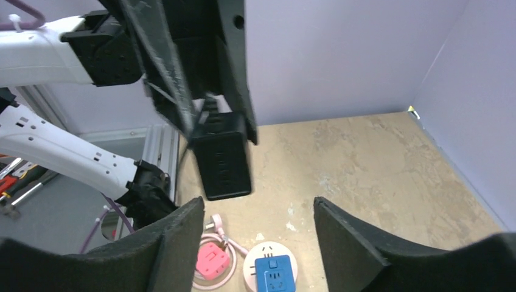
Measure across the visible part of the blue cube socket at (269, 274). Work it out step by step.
True size ≈ 5.8 cm
Opposite edges: (256, 276), (292, 273)
Size in pixels = √((292 - 256)² + (276 - 273)²) = 36 px
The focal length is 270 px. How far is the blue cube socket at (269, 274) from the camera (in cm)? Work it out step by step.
Distance = focal length × true size / size in pixels = 270 × 5.8 / 36 = 43.5 cm
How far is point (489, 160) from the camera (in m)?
0.620
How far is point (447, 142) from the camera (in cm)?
73.4
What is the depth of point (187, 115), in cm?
15.5
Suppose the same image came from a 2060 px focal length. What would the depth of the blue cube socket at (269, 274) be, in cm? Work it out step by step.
Distance = focal length × true size / size in pixels = 2060 × 5.8 / 36 = 331.9 cm
